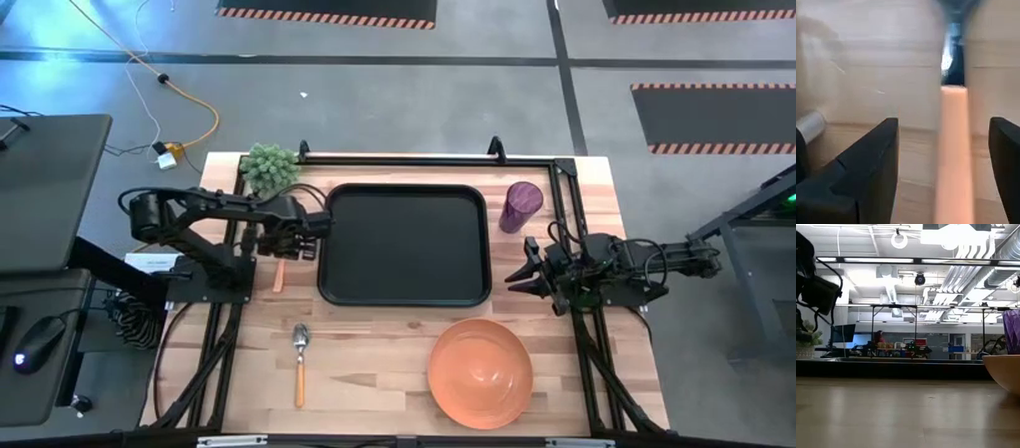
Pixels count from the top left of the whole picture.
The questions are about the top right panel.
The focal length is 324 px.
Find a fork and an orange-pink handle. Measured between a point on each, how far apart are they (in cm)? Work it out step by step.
Fork: pixel (953, 65), depth ≈ 12.0 cm
Orange-pink handle: pixel (955, 174), depth ≈ 13.0 cm
Offset in the image plane ≈ 4.4 cm
Depth offset = 13.0 - 12.0 = 1.0 cm
Straight-line distance = sqrt(offset in the image plane^2 + depth offset^2) = sqrt(4.4^2 + 1.0^2) = 4.5 cm
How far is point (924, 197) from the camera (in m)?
0.144
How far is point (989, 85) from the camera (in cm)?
11.9
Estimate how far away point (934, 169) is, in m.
0.137
